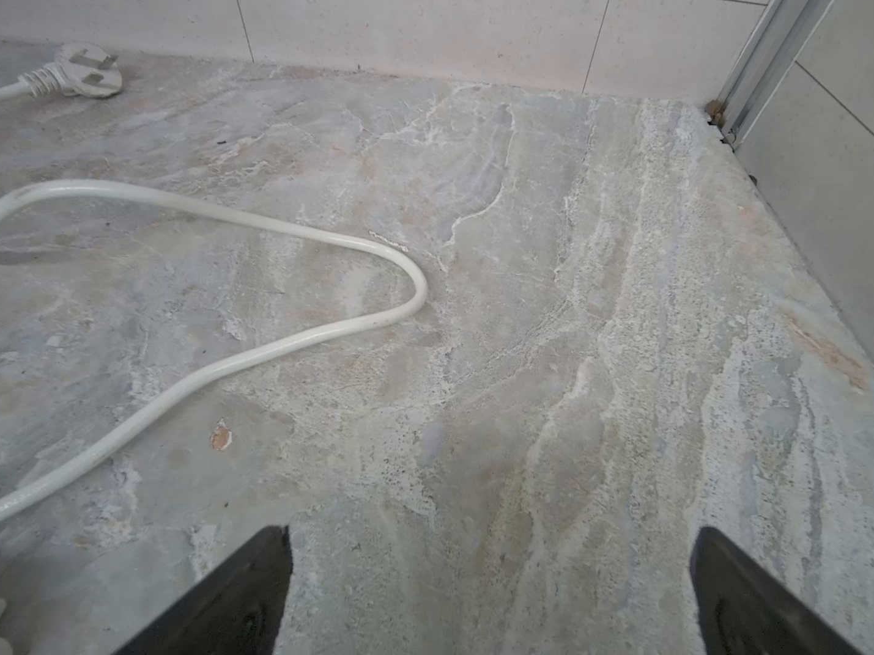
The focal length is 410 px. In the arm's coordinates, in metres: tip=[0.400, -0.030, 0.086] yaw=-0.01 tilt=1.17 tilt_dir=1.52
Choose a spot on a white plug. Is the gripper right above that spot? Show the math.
White plug: pixel (82, 70)
Where the gripper would land: (462, 598)
Offset right in the image ≈ -0.298 m
Offset up in the image ≈ 0.299 m
Image right, in the arm's axes = (cos(yaw), sin(yaw)) = (cos(-0.01), sin(-0.01)) = (1.000, -0.010)
Image up, in the arm's axes = (-sin(yaw), cos(yaw)) = (0.010, 1.000)
Move = offset right × image right + offset up × image up = -0.298 × (1.000, -0.010) + 0.299 × (0.010, 1.000) = (-0.295, 0.302) m
New position = tip + move = (0.400, -0.030) + (-0.295, 0.302) = (0.105, 0.272) m
Distance to move = √((-0.295)² + 0.302²) = 0.422 m
Lined up (within 0.02 m)? 0.422 ≥ 0.02, so no
